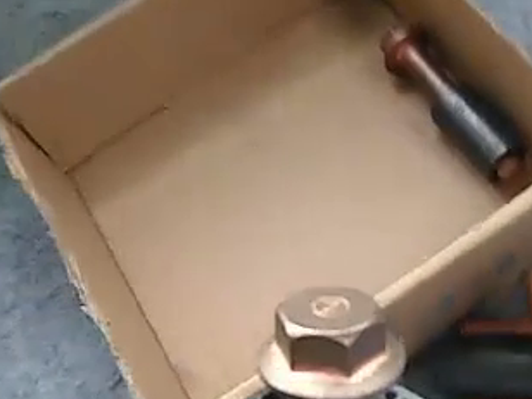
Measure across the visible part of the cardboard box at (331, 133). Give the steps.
Real size ≈ 15.5 cm
Edges: (82, 296), (495, 28)
Size in pixels = √((495 - 82)² + (296 - 28)²) = 492 px
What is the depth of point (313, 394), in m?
0.117
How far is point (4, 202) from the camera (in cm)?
32.5
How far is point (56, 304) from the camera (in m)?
0.301
